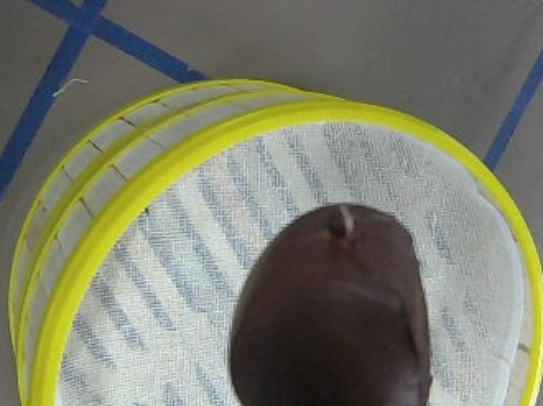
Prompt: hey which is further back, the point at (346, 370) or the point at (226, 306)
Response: The point at (226, 306).

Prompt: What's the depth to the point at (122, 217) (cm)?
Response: 26.1 centimeters.

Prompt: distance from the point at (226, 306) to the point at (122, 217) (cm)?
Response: 8.1 centimeters.

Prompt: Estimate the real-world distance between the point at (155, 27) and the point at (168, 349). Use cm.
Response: 15.8 centimeters.

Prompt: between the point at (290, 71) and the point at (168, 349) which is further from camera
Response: The point at (290, 71).

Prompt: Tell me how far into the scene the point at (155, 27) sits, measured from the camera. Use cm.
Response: 37.2 centimeters.

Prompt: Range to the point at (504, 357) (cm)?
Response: 35.7 centimeters.

